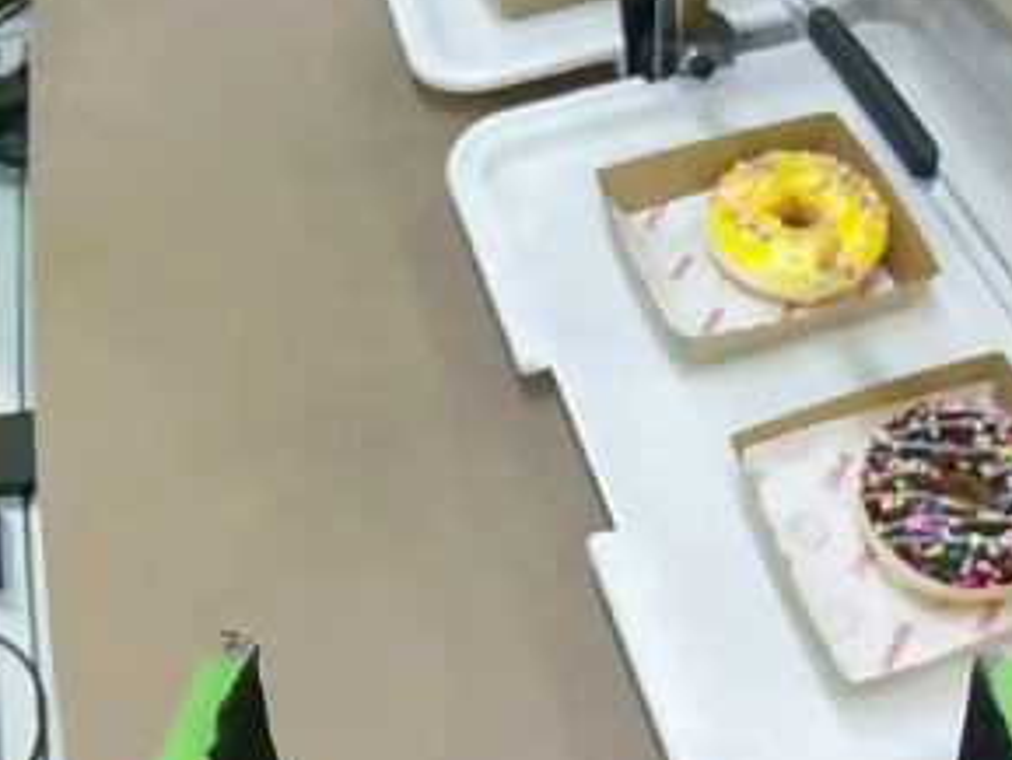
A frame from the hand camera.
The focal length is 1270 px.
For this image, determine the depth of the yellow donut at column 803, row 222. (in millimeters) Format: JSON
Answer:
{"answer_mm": 654}
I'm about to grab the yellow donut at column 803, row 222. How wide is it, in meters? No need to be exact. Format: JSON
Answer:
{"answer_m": 0.09}
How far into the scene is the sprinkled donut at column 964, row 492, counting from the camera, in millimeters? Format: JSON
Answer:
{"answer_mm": 526}
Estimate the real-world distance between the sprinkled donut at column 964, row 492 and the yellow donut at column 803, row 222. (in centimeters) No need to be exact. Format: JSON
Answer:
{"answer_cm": 19}
